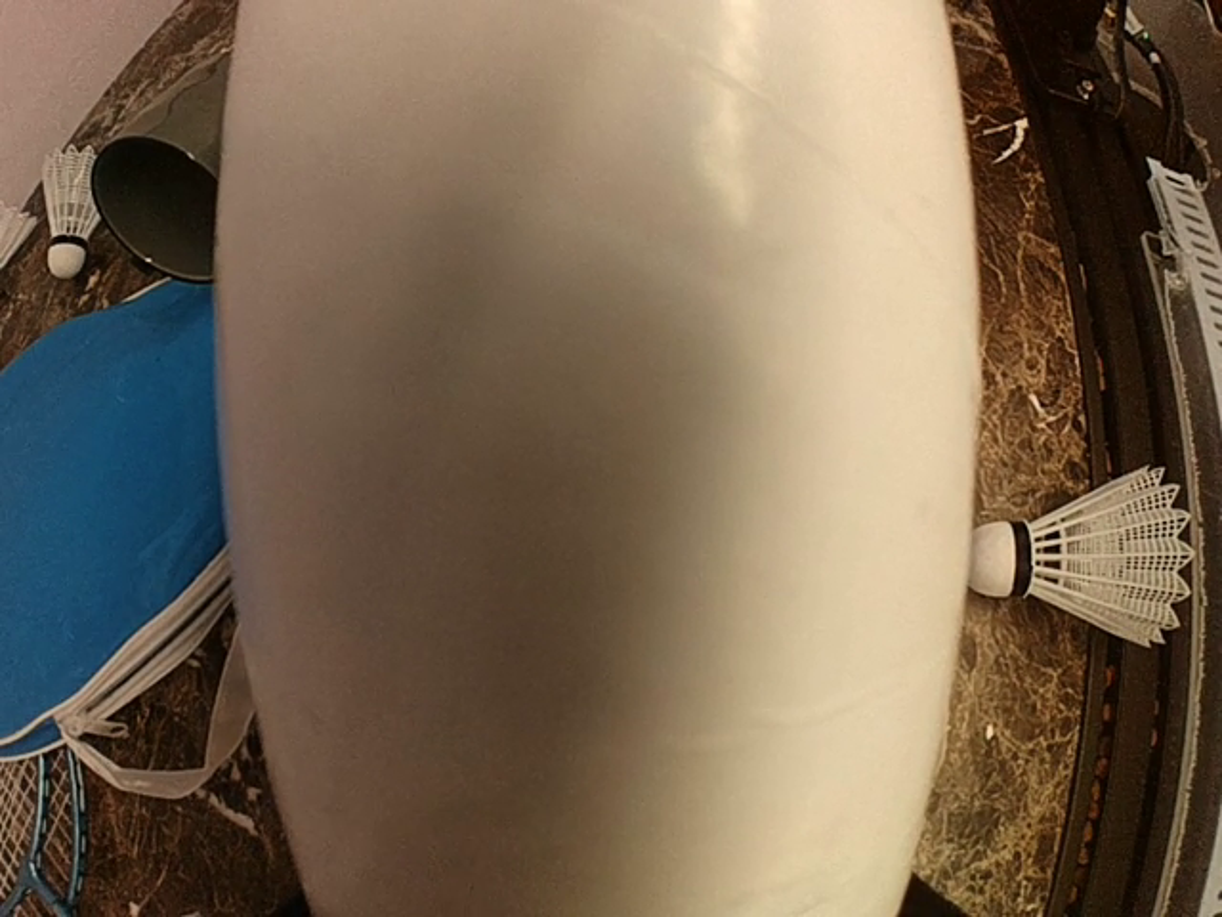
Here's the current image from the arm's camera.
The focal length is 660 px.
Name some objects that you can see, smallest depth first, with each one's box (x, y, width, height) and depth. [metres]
- white shuttlecock: [970, 468, 223, 178], 0.166 m
- blue racket bag: [0, 283, 250, 514], 0.206 m
- dark gray cup: [92, 53, 137, 230], 0.250 m
- white shuttlecock: [42, 145, 57, 134], 0.298 m

